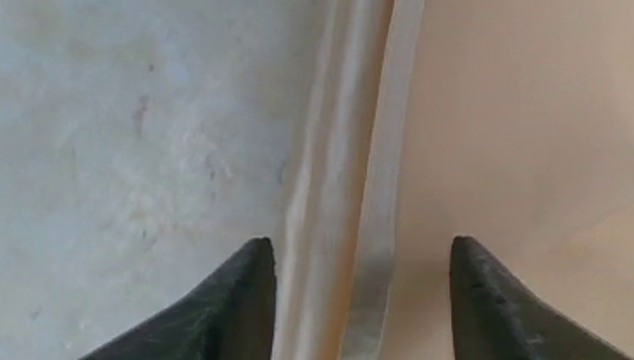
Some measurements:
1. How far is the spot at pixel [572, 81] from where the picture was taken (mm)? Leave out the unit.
188
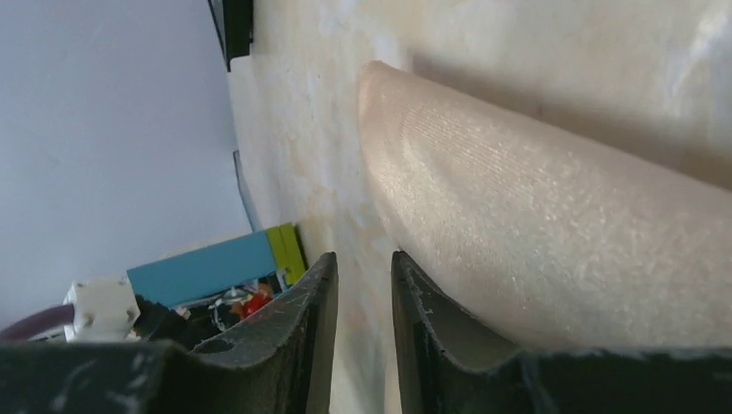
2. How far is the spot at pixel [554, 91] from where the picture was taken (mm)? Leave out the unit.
73
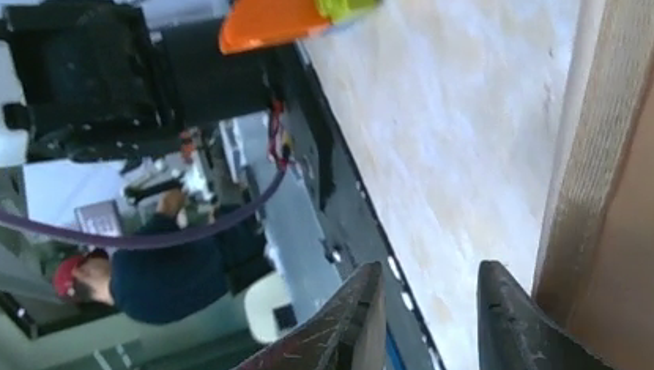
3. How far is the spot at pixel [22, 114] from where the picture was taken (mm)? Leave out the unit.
366
